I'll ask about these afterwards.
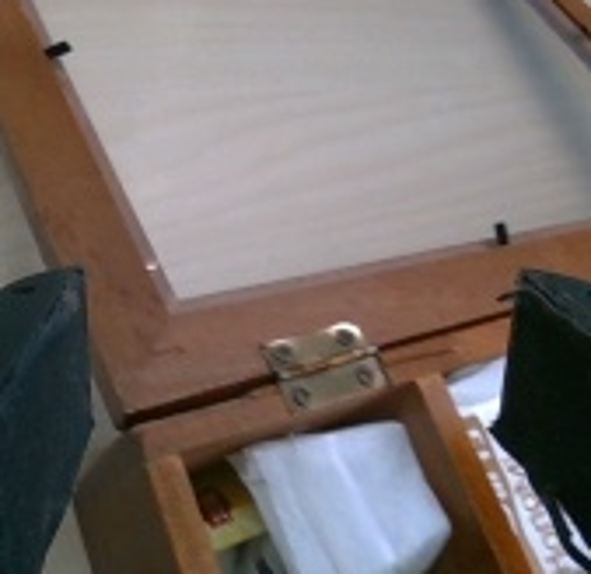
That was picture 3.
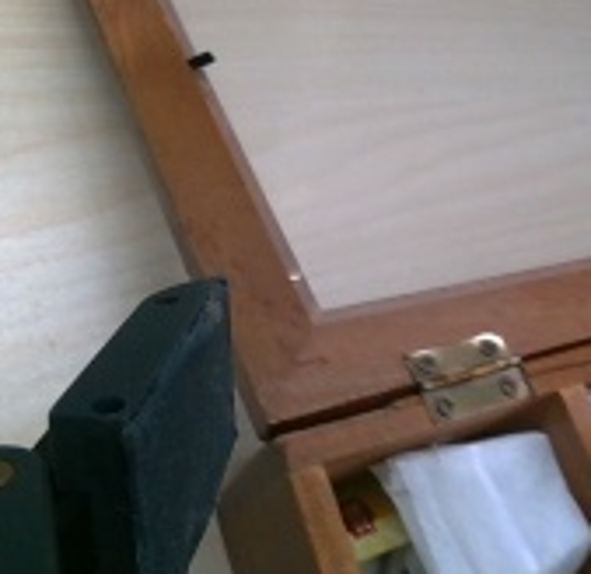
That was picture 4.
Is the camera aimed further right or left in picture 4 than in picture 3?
Left

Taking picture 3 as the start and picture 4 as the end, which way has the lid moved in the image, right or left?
Right

